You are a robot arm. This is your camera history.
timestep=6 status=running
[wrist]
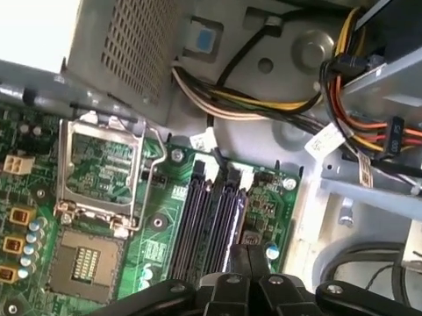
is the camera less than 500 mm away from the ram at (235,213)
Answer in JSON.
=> {"answer": true}
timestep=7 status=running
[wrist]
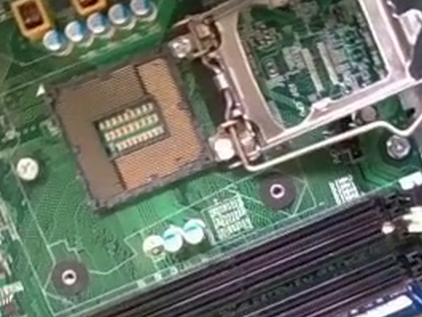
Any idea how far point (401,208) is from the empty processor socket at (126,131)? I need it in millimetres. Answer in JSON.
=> {"answer_mm": 93}
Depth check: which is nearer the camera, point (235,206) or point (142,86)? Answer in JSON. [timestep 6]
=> {"answer": "point (142,86)"}
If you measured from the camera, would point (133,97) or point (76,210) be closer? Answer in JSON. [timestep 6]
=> {"answer": "point (133,97)"}
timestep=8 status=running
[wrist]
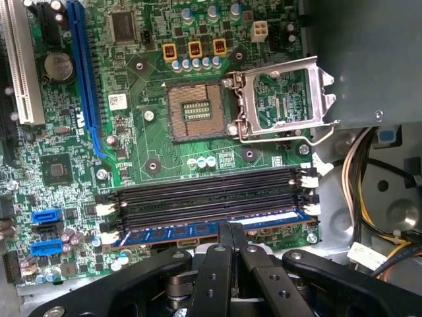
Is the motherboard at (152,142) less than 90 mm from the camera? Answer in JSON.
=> {"answer": false}
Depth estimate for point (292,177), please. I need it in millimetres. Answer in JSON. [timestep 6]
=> {"answer_mm": 216}
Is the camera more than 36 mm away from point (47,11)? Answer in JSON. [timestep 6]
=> {"answer": true}
